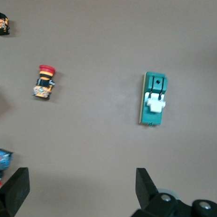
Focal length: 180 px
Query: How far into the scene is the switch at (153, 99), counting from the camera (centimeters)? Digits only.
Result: 40.5
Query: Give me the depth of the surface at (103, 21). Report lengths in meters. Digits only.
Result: 0.464
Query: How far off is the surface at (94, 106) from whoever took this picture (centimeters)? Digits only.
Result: 43.5
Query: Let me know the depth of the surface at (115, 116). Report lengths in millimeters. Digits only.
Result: 435
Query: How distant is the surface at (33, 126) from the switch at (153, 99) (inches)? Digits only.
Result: 11.2
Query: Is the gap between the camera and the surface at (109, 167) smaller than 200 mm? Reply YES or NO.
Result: NO.
